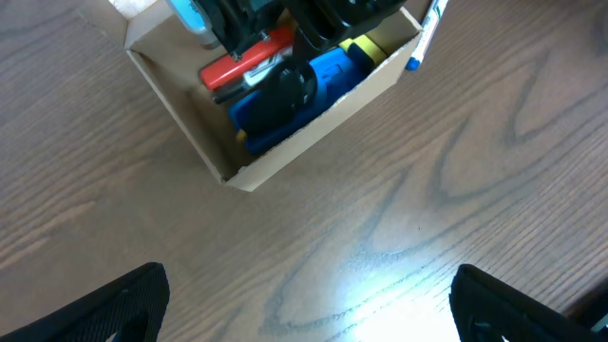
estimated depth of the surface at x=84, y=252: 32 cm
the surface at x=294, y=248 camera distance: 31 cm
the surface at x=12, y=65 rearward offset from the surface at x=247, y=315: 5 cm
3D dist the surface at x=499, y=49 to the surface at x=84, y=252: 49 cm
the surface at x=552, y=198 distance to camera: 30 cm
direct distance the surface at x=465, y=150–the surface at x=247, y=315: 28 cm
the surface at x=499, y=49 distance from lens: 33 cm
